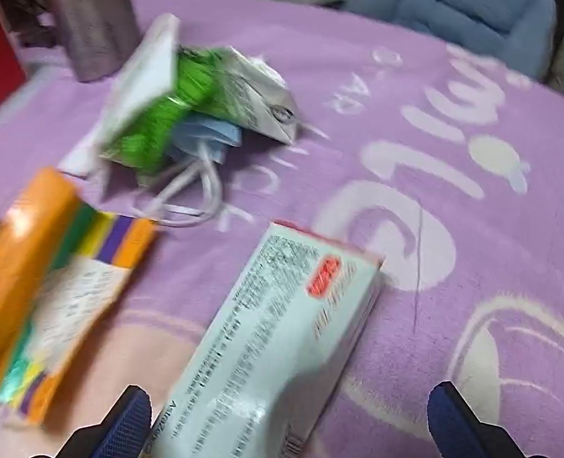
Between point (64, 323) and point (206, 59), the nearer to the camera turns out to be point (64, 323).
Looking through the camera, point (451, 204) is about 167 millimetres away.
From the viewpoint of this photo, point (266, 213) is 169 millimetres away.
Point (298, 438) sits 102 millimetres from the camera.
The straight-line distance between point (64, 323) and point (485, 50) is 792 millimetres.
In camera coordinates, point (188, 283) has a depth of 150 millimetres.
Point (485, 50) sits 614 millimetres from the camera.
